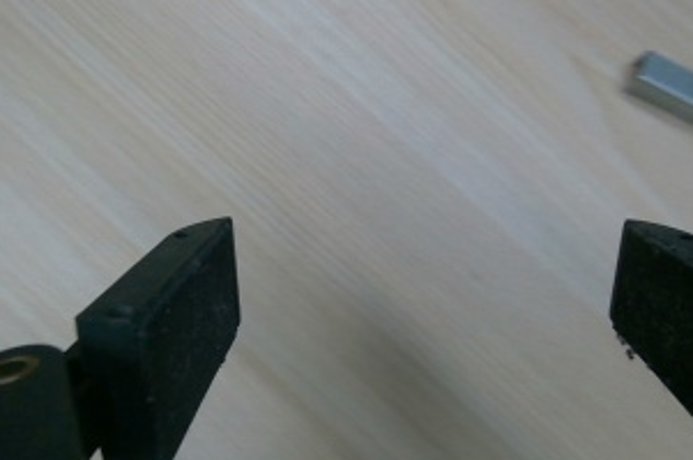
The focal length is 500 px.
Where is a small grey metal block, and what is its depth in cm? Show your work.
Position in the image: (680, 90)
Endpoints: (669, 111), (689, 70)
Size in the image = √((689 − 669)² + (111 − 70)²) = 46 px
Real size ≈ 1.5 cm
Depth = focal length × real size ÷ size in the image = 500 × 1.5 ÷ 46 = 16.3 cm
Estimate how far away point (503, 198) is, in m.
0.166
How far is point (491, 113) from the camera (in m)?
0.172
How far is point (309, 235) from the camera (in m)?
0.155
